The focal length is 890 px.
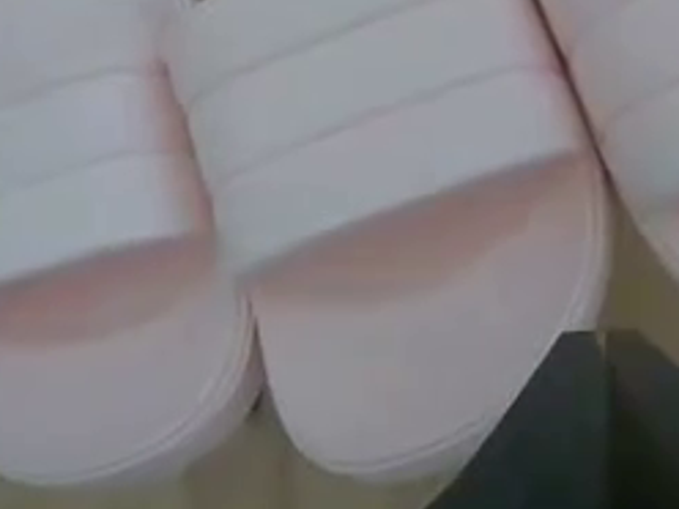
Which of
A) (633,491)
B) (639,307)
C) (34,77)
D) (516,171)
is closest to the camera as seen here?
(633,491)

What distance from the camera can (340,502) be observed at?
393mm

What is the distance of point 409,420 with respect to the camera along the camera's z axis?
0.687ft

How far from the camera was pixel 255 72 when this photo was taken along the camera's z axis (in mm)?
225

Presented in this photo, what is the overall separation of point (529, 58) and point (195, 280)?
104 millimetres

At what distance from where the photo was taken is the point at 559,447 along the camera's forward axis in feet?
0.237

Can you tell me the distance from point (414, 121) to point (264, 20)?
0.157ft

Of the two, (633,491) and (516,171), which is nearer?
(633,491)

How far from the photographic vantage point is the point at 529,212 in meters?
0.215

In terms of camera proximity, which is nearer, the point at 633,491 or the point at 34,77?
the point at 633,491

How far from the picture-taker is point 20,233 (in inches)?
9.73

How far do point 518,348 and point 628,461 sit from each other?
0.126 m

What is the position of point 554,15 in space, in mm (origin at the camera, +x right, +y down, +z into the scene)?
(53, -59, 212)

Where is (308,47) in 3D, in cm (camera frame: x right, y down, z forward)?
(-0.7, -5.1, 22.1)

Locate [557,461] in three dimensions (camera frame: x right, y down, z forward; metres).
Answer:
(0.017, 0.017, 0.070)

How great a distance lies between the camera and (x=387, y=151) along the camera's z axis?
211mm

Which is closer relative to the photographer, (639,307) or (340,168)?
(340,168)

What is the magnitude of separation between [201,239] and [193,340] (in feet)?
0.088

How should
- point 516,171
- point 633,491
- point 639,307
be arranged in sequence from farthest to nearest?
point 639,307 → point 516,171 → point 633,491

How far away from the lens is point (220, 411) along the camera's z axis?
0.236 meters

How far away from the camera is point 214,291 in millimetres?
244

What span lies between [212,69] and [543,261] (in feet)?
0.313

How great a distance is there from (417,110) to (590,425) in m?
0.143
